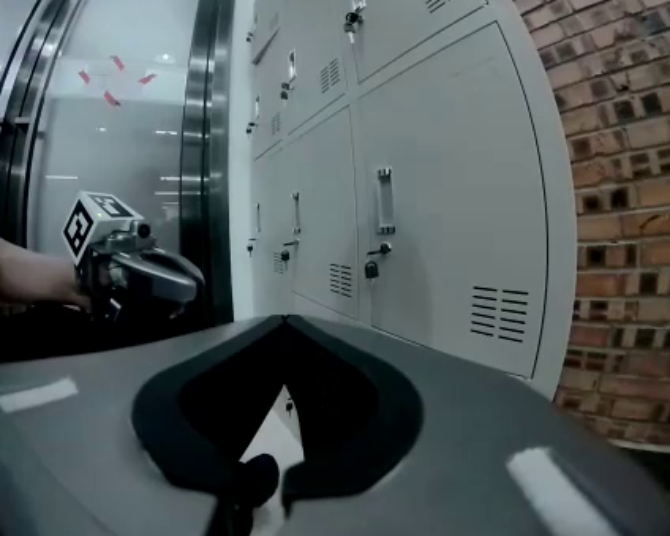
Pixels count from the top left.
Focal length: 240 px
Seen from the camera, pixel (293, 65) lies at a depth of 20.7 inches.
The range from the camera to pixel (419, 84) is 11.3 inches.
From the lens, pixel (376, 201) is about 15.7 inches away.
Measured from the camera, pixel (484, 258) is 11.1 inches away.
Measured point to point, pixel (468, 29) and pixel (444, 106) are 4.6 inches apart.
Pixel (419, 84) and pixel (293, 65) sit about 18.4 inches from each other.
